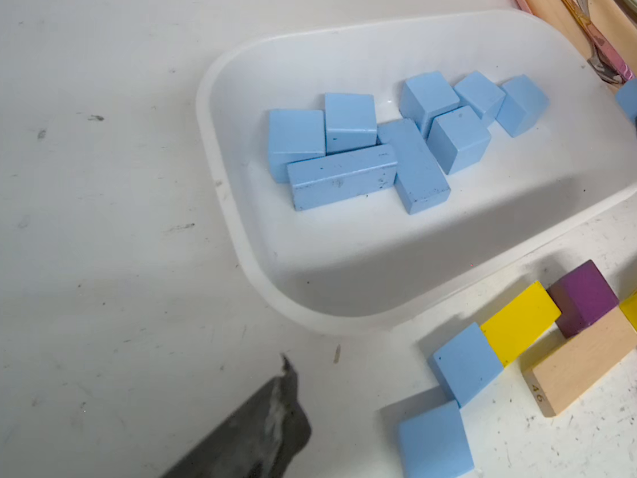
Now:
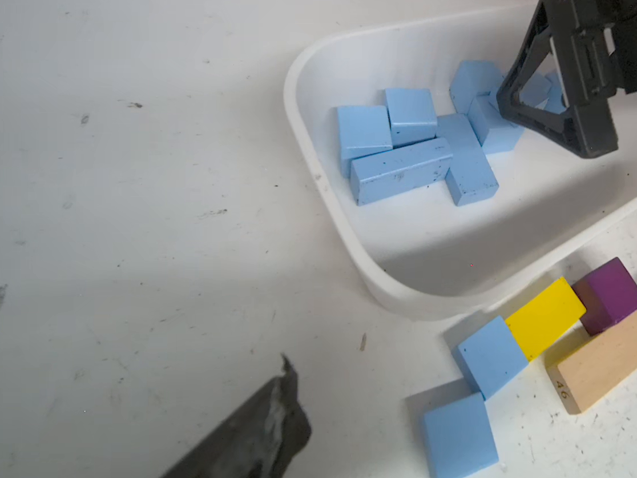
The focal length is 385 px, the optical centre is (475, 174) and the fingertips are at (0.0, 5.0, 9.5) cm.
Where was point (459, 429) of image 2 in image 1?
[434, 438]
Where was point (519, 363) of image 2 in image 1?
[495, 369]
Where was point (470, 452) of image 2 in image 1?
[445, 460]
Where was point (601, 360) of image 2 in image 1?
[575, 361]
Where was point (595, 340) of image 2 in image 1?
[570, 343]
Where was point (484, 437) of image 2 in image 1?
[460, 444]
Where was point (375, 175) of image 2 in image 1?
[309, 181]
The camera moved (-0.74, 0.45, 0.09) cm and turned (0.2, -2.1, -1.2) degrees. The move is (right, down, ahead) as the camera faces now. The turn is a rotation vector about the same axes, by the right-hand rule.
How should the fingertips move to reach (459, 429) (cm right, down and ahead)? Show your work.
Match in image 1: (434, 438)
Lens distortion: small
With the camera's turn undone = (434, 438) rotated by (-0.2, 2.1, 1.2) degrees = (443, 438)
Shift in x = 443 - 459 = -16 px
Pixels from centre = 443 - 475 = -32 px
Depth = (focal length * move right - pixels from centre * move ahead) / shift = (385 * (-0.74) - (-32) * 0.09) / (-16) = (-284.9 - (-2.88)) / (-16) = -282.02 / (-16) = 17.6 cm
Right of the camera ≈ -0.7 cm
Down from the camera ≈ 10.9 cm
Offset = (right, down, depth) - fingertips = (-0.7, 10.9, 17.6) - (0.0, 5.0, 9.5) = (-0.7, 5.9, 8.1) cm
Would closing now pinch that exact spot? no
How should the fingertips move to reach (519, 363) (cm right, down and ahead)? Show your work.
Match in image 1: (495, 369)
Lens distortion: small
With the camera's turn undone = (495, 369) rotated by (-0.2, 2.1, 1.2) degrees = (505, 372)
Shift in x = 505 - 519 = -14 px
Pixels from centre = 505 - 475 = 30 px
Depth = (focal length * move right - pixels from centre * move ahead) / shift = (385 * (-0.74) - 30 * 0.09) / (-14) = (-284.9 - 2.7) / (-14) = -287.6 / (-14) = 20.5 cm
Right of the camera ≈ 2.4 cm
Down from the camera ≈ 9.4 cm
Offset = (right, down, depth) - fingertips = (2.4, 9.4, 20.5) - (0.0, 5.0, 9.5) = (2.4, 4.4, 11.0) cm
Would closing now pinch that exact spot? no
